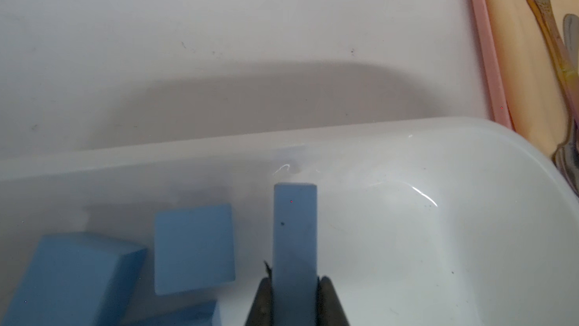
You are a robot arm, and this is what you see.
Pick the white tub @ (449, 137) as your reference: is the blue bar @ (294, 227) to the left or to the right in the frame?
Answer: Left
in the photo, does the white tub @ (449, 137) have to go down or up to get to the blue bar @ (294, 227)?
Answer: Down
With a forward move of 7 cm, do the fingertips end up short of where they'd be level with the white tub @ (449, 137)?
Answer: No
